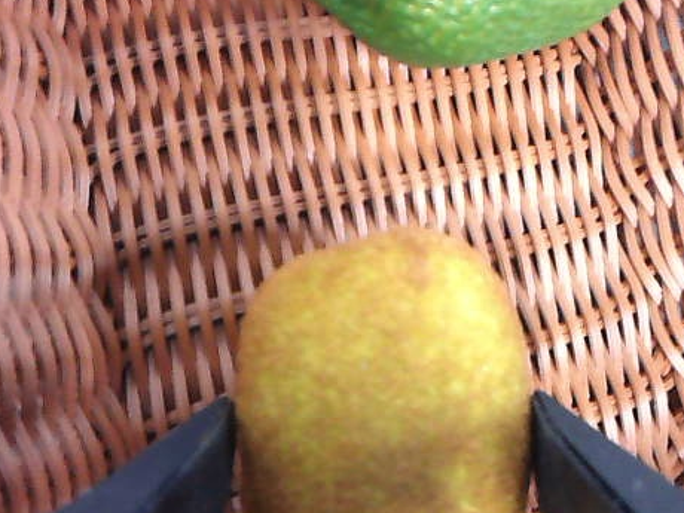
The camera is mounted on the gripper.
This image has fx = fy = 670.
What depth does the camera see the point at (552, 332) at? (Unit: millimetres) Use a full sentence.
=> The depth of the point at (552, 332) is 168mm.
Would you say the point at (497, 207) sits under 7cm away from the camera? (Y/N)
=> N
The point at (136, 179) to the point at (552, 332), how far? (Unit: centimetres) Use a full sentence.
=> The 3D distance between the point at (136, 179) and the point at (552, 332) comes to 10.8cm.
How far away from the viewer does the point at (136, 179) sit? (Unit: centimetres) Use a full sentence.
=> The estimated depth of the point at (136, 179) from the camera is 16.0cm.
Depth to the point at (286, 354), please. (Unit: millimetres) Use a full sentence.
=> In this image, the depth of the point at (286, 354) is roughly 109mm.
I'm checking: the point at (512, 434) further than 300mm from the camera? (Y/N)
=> N
